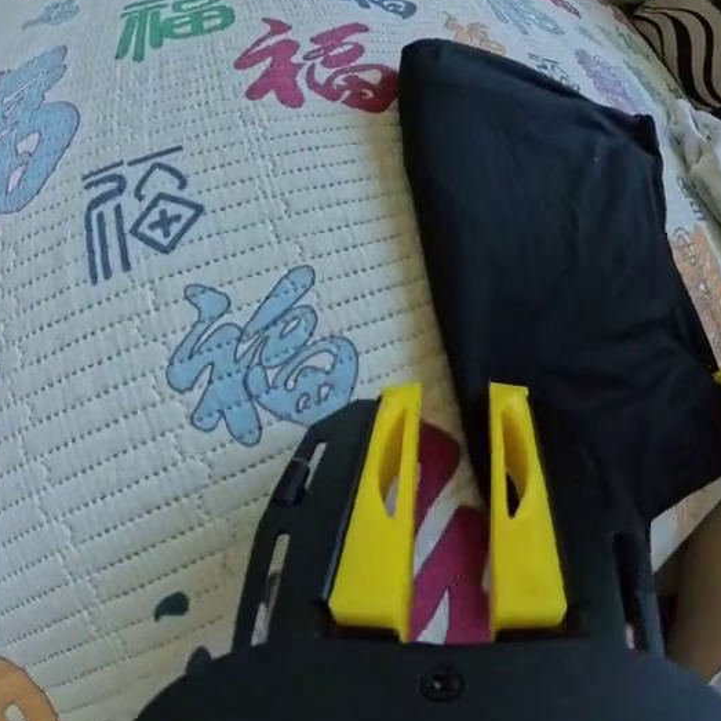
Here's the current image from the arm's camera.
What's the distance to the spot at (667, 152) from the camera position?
roughly 16.4 inches
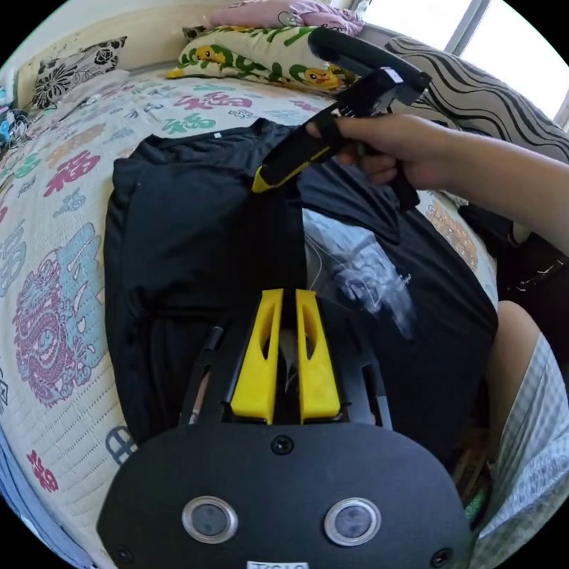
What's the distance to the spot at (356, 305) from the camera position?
roughly 9.0 inches
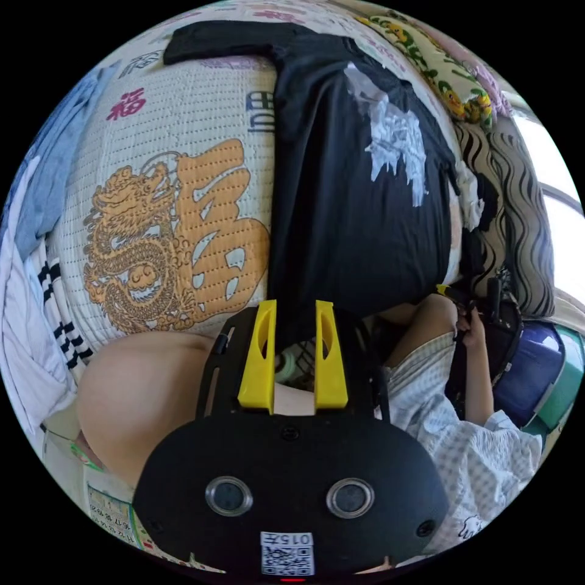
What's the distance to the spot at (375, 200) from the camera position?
roughly 8.4 inches
